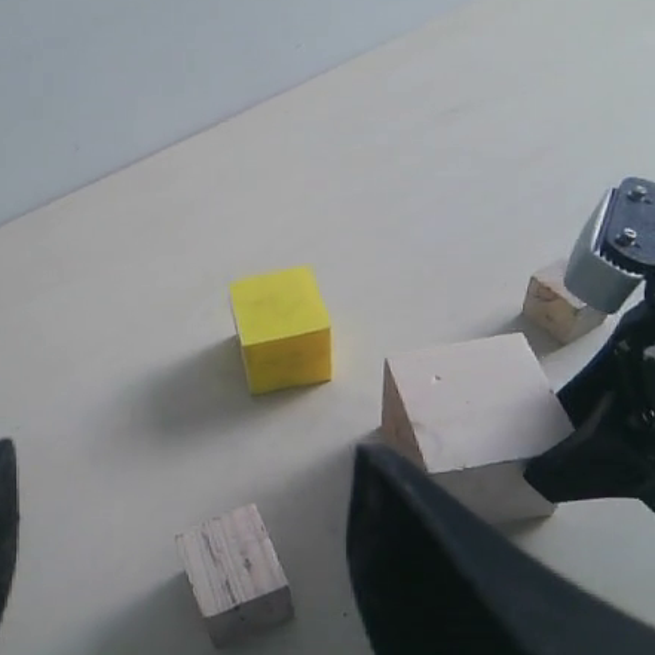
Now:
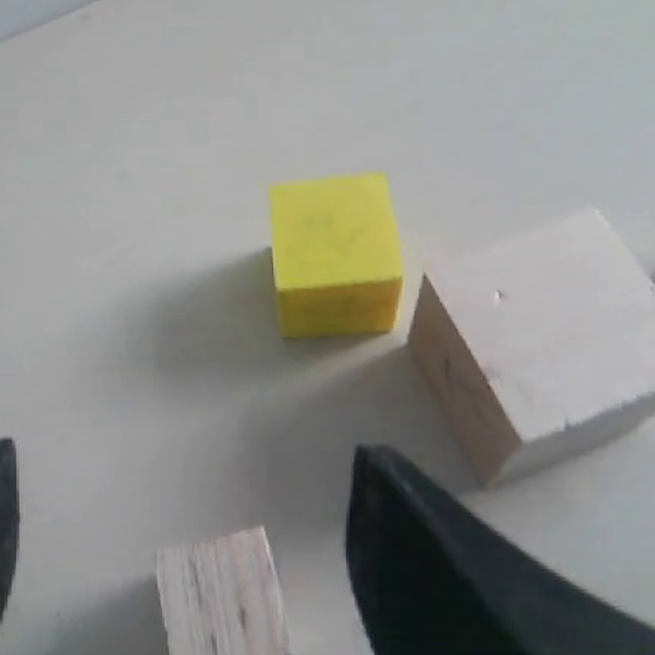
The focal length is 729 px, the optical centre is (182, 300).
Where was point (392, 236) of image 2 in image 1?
[319, 304]
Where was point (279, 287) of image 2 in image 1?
[244, 344]
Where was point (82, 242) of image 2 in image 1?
[90, 348]
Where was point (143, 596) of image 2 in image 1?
[166, 592]
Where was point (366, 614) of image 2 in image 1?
on the gripper
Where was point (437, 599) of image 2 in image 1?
on the gripper
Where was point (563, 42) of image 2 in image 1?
[420, 187]
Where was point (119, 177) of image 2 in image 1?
[114, 300]
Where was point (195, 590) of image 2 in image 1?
[209, 553]
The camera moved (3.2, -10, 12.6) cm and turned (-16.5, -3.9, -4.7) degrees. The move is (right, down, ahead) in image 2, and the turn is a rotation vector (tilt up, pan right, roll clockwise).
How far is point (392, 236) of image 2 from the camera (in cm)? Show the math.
Same point in image 1: (319, 304)
Lens distortion: small
Corrected for the turn = (319, 304) rotated by (16.5, 3.9, 4.7) degrees = (386, 101)
Parallax in y = 101 - 236 = -135 px
Pixels from centre = 101 - 300 = -199 px
Depth = (focal length × move down - pixels from centre × move ahead) / parallax = (729 × (-10) - (-199) × 12.6) / (-135) = (-7290 - (-2507.4)) / (-135) = -4782.6 / (-135) = 35.4 cm
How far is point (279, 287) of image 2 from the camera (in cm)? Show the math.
Same point in image 1: (244, 344)
Lens distortion: small
Corrected for the turn = (244, 344) rotated by (16.5, 3.9, 4.7) degrees = (302, 138)
Parallax in y = 138 - 287 = -149 px
Pixels from centre = 138 - 300 = -162 px
Depth = (focal length × move down - pixels from centre × move ahead) / parallax = (729 × (-10) - (-162) × 12.6) / (-149) = (-7290 - (-2041.2)) / (-149) = -5248.8 / (-149) = 35.2 cm
